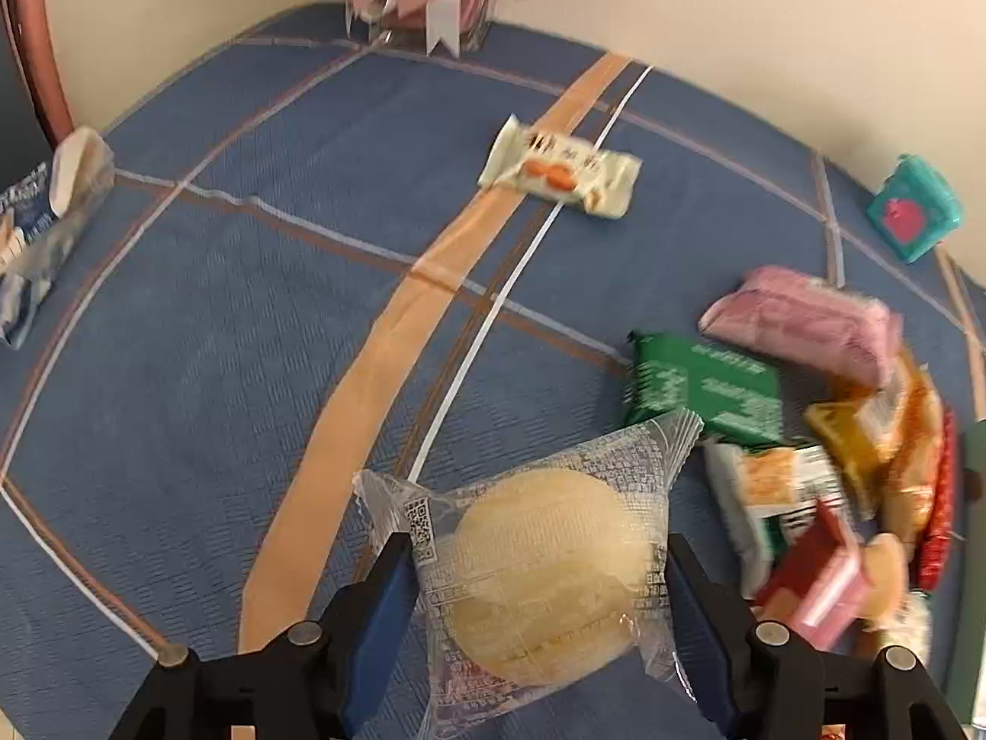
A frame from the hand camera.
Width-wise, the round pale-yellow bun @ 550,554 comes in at 44 millimetres.
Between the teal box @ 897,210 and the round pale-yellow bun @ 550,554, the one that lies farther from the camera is the teal box.
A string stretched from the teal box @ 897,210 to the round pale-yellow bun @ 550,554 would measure 462 millimetres.
